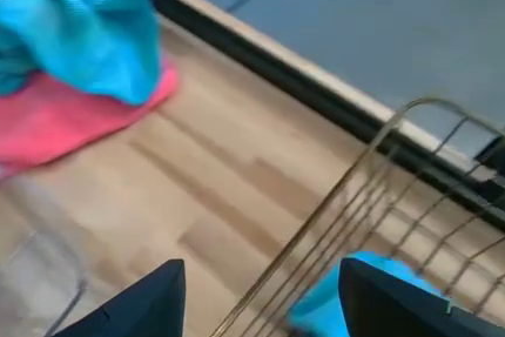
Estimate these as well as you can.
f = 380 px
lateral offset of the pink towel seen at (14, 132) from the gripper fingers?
Left 23.4 cm.

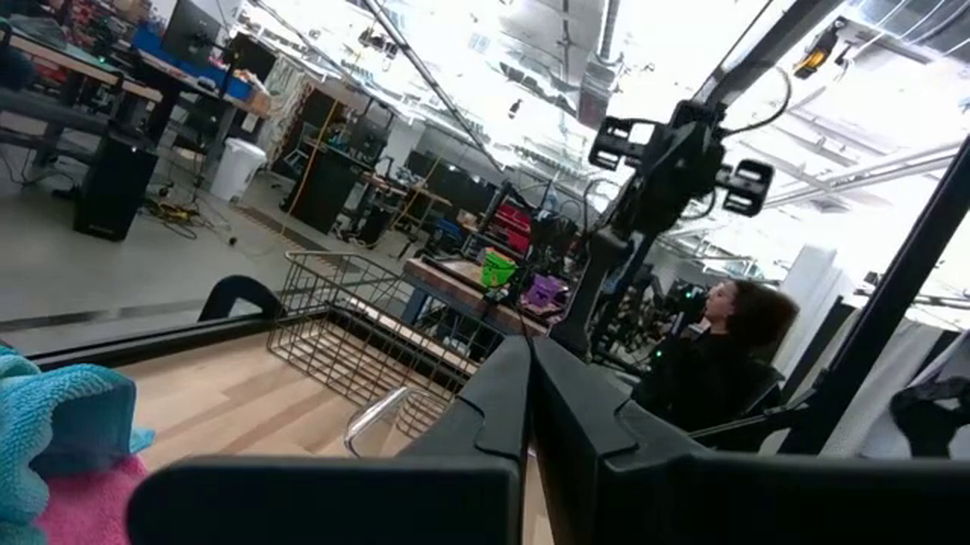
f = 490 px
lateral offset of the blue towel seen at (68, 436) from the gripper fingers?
Left 23.5 cm.

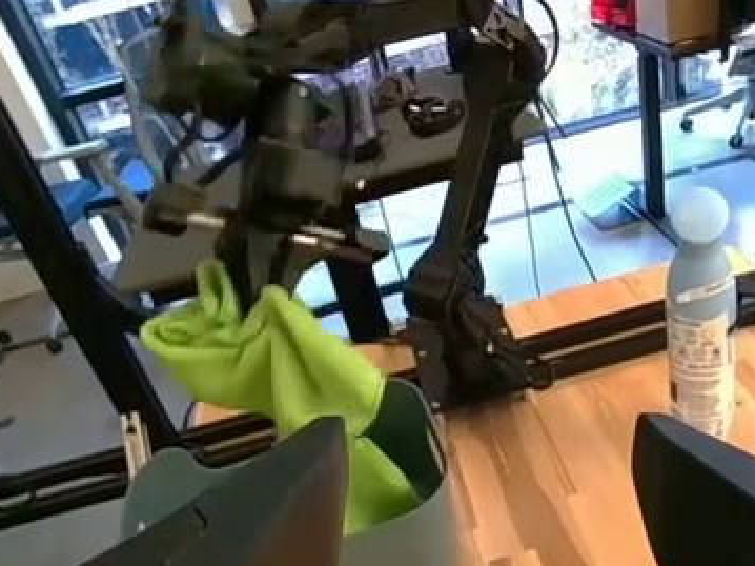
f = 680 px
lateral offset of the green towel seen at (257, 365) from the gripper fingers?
Left 13.5 cm.

